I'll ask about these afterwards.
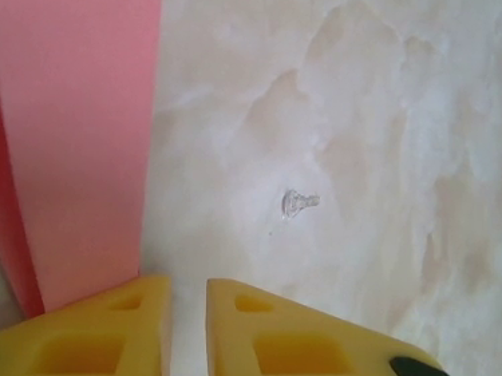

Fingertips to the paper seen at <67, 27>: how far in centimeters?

5.3cm.

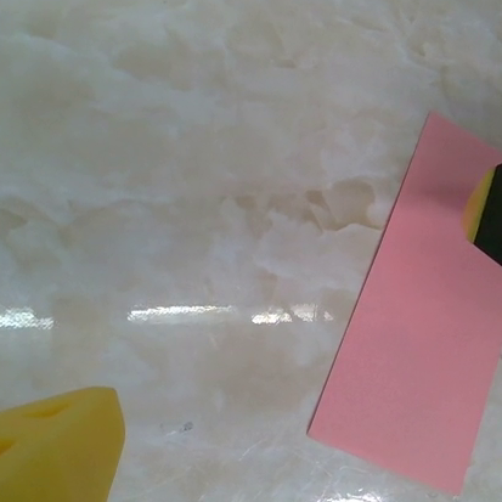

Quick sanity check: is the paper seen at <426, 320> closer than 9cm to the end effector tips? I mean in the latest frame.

No.

